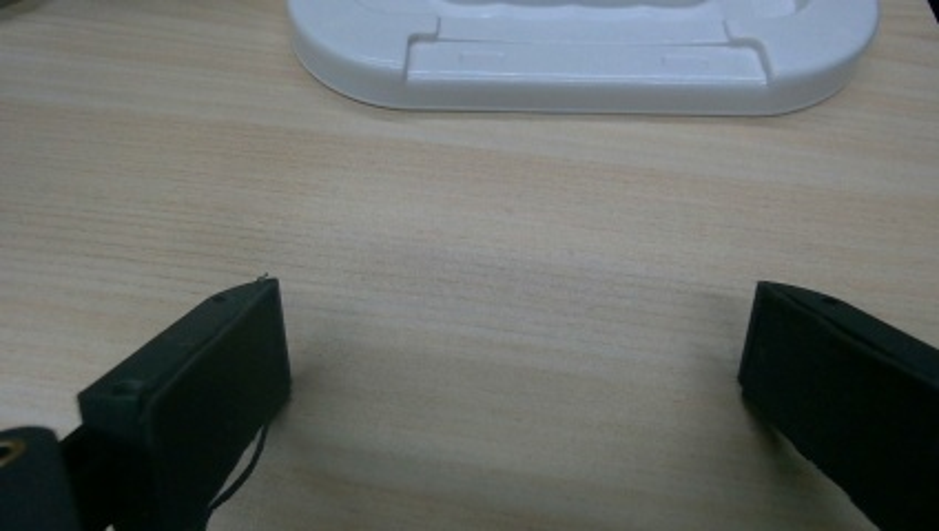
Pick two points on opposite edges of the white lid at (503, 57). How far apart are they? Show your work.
True size ~ 14.8 cm
Opposite edges: (300, 57), (855, 57)
Size in pixels = 855 - 300 = 555 px
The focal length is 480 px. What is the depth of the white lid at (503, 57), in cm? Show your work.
Depth = focal length * true size / size in pixels = 480 * 14.8 / 555 = 12.8 cm
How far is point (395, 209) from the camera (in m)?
0.117
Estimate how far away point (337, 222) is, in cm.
11.5
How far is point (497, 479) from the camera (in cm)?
8.9
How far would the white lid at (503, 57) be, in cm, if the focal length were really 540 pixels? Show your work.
Depth = focal length * true size / size in pixels = 540 * 14.8 / 555 = 14.4 cm
